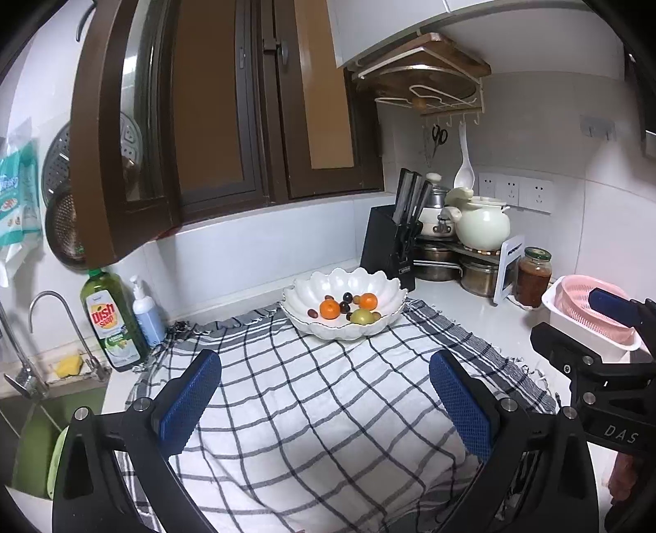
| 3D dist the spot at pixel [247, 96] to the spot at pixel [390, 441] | 35.4 inches. |
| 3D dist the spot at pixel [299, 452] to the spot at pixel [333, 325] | 12.0 inches. |
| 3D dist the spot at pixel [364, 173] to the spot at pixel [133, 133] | 27.4 inches. |
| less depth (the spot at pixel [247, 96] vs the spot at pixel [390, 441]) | The spot at pixel [390, 441]. |
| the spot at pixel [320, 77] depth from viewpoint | 25.9 inches. |
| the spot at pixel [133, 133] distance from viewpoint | 14.7 inches. |
